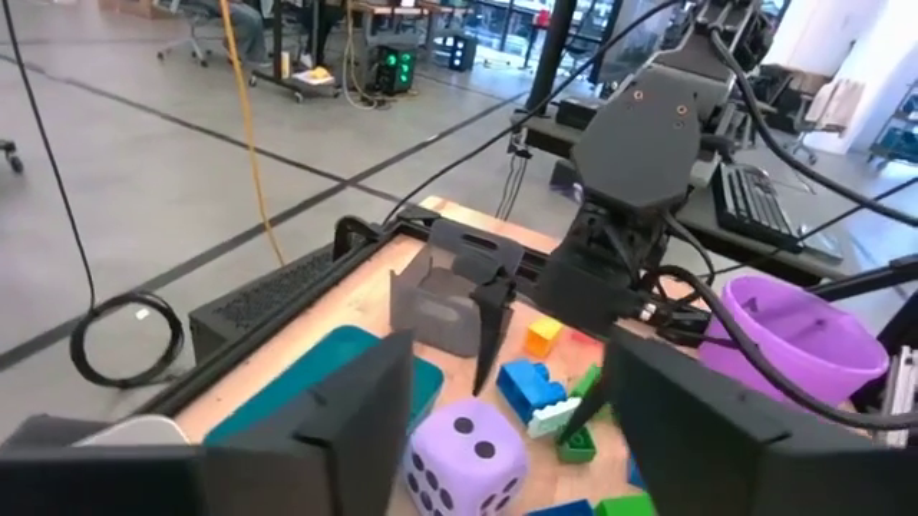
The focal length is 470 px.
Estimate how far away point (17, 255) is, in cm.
175.5
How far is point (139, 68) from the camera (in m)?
3.773
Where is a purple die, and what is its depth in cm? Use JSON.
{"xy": [466, 459], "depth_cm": 36.0}
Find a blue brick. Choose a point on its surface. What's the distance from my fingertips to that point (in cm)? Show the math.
Where the fingertips would meet: at (505, 344), depth ≈ 11.0 cm
Blue brick: at (531, 393), depth ≈ 49.4 cm
Forward = object depth − fingertip depth = 49.4 − 11.0 = 38.4 cm
Right of the fingertips ≈ 6.3 cm
Down from the fingertips ≈ 12.0 cm
Straight-line distance = √(forward² + right² + down²) = √(38.4² + 6.3² + 12.0²) = 40.7 cm
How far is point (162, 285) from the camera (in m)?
1.778
